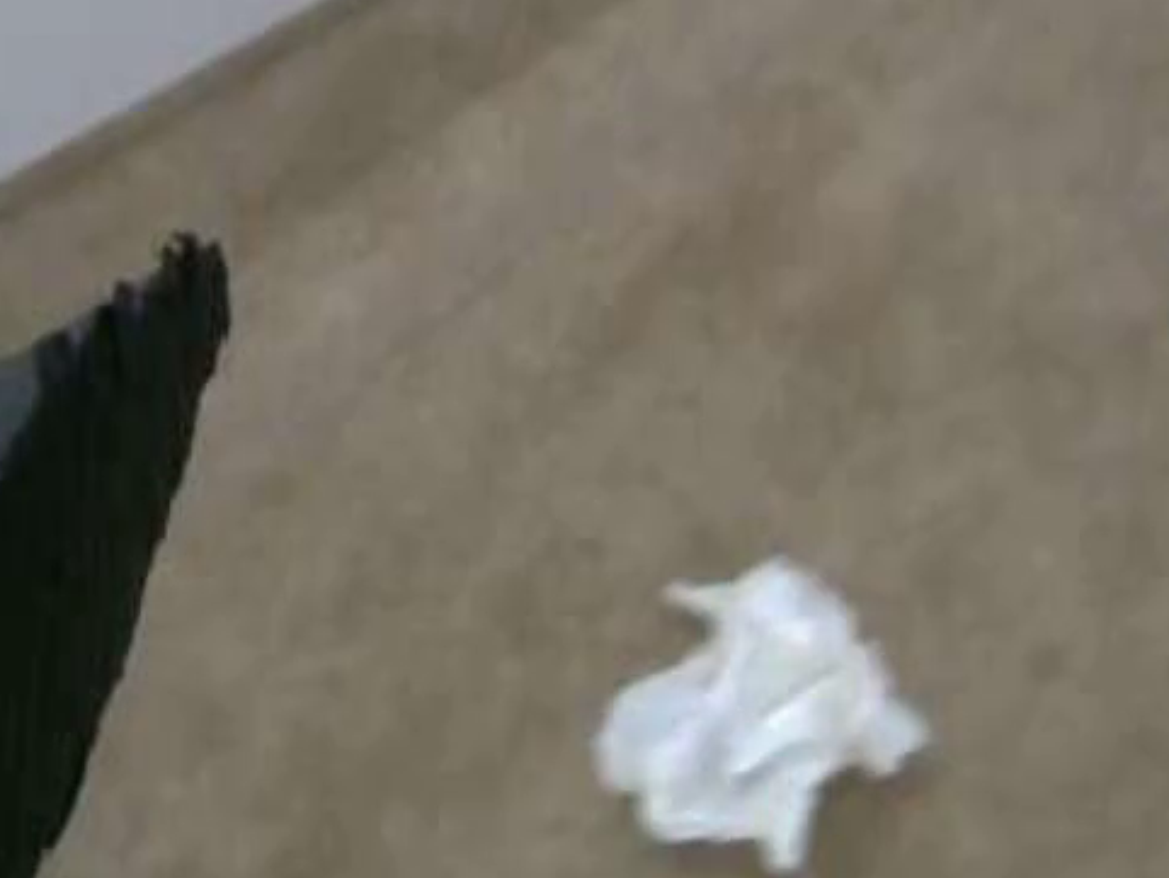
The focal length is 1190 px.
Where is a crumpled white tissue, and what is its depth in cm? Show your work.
Location: (762, 709)
Edge pixels: (636, 819), (855, 613)
Apparent size = √((855 − 636)² + (819 − 613)²) = 301 px
Actual size ≈ 10.2 cm
Distance from the camera = focal length × actual size / apparent size = 1190 × 10.2 / 301 = 40.3 cm
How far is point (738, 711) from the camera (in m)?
0.419
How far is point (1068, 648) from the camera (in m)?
0.455
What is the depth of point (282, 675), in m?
0.460
